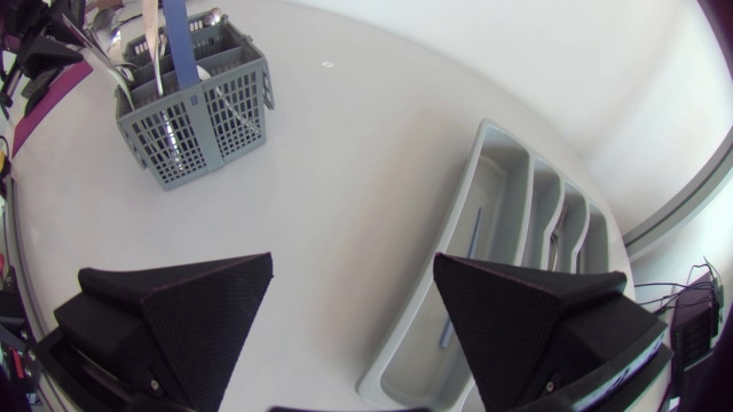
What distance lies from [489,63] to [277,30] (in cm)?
50.1

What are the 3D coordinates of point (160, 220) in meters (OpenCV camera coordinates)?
(-0.211, 0.030, 0.223)

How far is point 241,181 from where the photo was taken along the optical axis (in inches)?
10.55

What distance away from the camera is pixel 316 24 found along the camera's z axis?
1.741ft

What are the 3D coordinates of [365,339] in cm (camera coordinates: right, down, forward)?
(0.9, 13.0, 20.5)

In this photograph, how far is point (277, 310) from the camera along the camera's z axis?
205 millimetres

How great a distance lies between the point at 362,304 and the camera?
22.2cm

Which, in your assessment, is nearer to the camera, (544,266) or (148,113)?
(148,113)

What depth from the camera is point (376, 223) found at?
0.27 metres

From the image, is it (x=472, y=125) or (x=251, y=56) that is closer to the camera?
(x=251, y=56)

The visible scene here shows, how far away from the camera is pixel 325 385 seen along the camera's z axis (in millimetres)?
176

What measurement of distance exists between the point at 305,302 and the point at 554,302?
21.0 cm

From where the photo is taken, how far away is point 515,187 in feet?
0.96

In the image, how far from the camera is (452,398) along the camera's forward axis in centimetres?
15.5

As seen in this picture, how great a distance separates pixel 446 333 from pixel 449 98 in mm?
390

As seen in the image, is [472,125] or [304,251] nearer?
[304,251]

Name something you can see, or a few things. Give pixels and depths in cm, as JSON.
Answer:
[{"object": "organizer", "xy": [503, 196], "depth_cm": 31.6}]

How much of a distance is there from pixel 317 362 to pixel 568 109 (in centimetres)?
71.2
